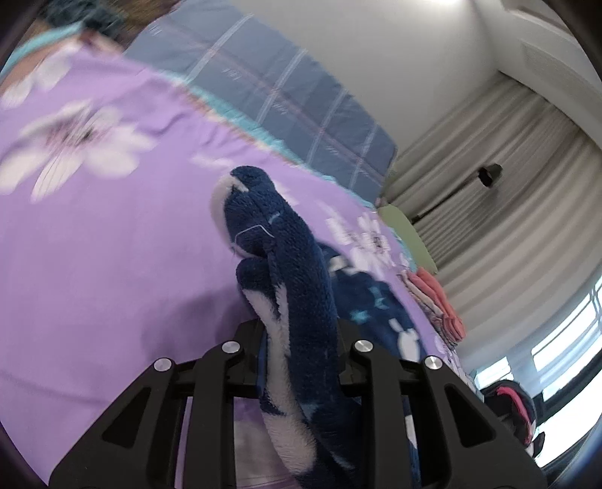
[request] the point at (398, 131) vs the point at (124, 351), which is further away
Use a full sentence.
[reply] When the point at (398, 131) and the point at (124, 351) are compared by camera distance, the farther is the point at (398, 131).
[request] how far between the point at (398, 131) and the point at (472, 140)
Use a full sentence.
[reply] From the point at (398, 131) to the point at (472, 140) it is 58.4 cm.
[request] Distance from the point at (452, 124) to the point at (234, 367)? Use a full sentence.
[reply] A string stretched from the point at (234, 367) to the point at (452, 124) would measure 201.9 cm.
